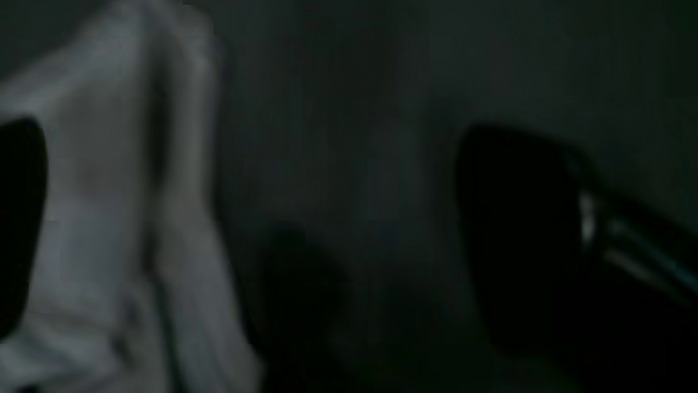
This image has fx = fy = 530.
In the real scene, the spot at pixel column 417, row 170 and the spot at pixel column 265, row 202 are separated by 5.8 cm, point to point.
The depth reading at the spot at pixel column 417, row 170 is 18.4 cm.
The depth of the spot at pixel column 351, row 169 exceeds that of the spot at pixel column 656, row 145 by 2.6 cm.
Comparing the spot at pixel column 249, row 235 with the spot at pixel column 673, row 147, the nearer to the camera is the spot at pixel column 673, row 147.
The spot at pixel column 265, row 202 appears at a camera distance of 20.2 cm.
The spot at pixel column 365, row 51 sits 19.0 cm from the camera.
